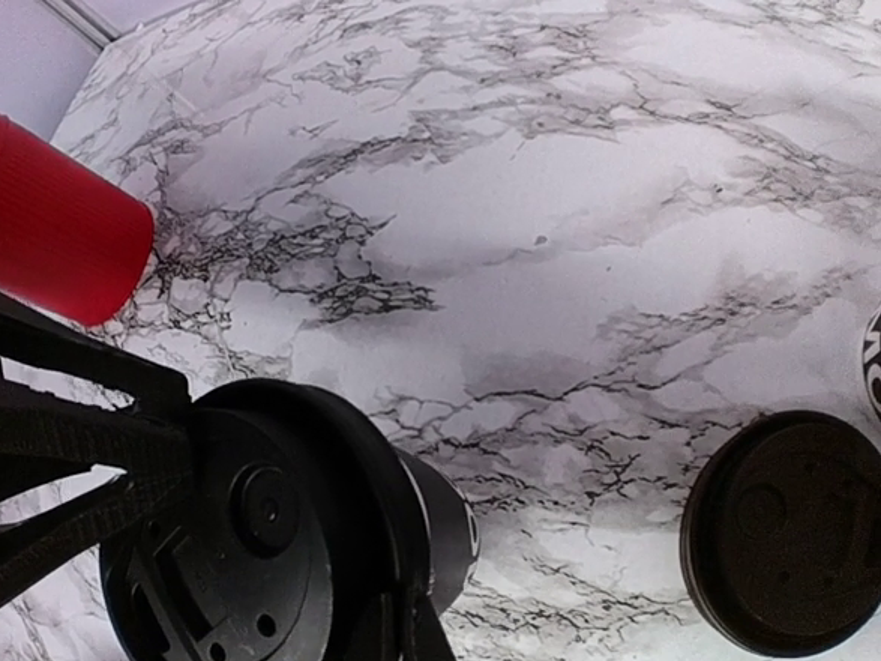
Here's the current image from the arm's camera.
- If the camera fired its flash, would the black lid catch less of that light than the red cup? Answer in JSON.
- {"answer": "no"}
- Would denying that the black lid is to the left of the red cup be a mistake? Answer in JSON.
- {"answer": "no"}
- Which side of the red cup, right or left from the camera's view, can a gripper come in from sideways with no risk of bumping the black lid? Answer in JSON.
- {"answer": "left"}
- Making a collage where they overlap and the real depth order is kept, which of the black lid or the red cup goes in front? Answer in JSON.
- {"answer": "the black lid"}
